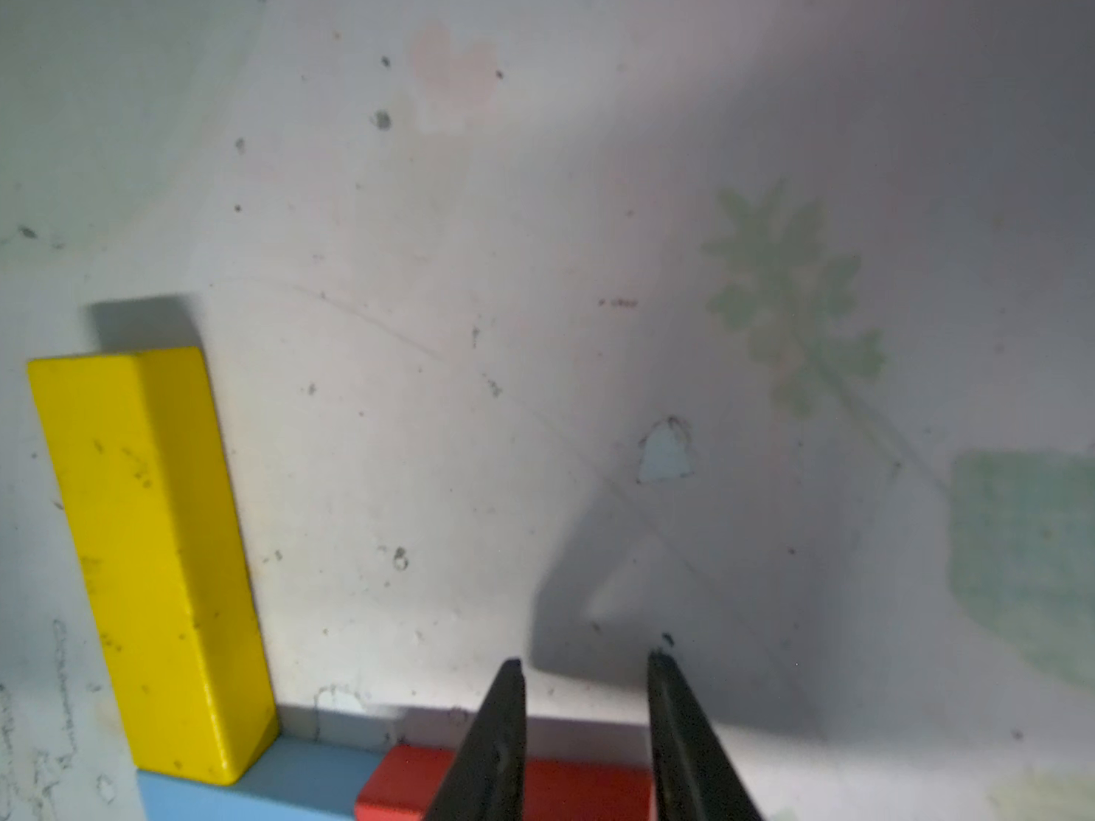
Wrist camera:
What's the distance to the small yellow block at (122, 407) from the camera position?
9.5 centimetres
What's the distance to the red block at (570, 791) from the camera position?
9.8 centimetres
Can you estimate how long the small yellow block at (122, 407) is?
8.8 centimetres
